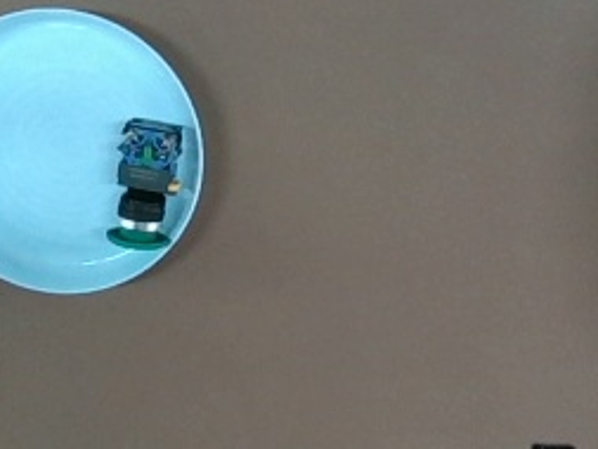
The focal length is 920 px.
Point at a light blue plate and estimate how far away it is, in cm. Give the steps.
Position in the image: (27, 102)
Edge pixels: (59, 10), (59, 291)
Span in the image = 291 − 10 = 281 px
Actual span ≈ 18.2 cm
Distance from the camera = focal length × actual span / span in the image = 920 × 18.2 / 281 = 59.6 cm
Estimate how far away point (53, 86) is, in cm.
58.5
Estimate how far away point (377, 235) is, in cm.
59.8
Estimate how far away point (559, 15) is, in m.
0.567
